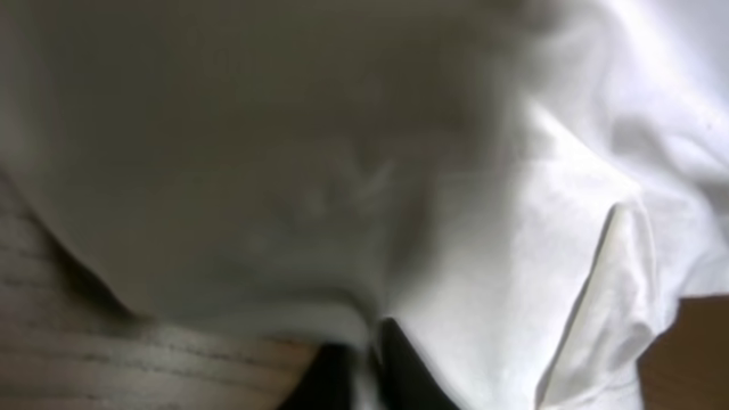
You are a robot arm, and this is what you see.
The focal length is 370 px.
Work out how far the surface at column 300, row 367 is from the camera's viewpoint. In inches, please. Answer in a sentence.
It's about 3.9 in away.
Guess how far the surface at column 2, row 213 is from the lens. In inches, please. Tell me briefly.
Estimated at 2.8 in.
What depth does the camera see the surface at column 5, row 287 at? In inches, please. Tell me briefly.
About 2.8 in from the camera.
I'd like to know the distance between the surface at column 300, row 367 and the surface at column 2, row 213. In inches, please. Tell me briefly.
2.9 in or so.
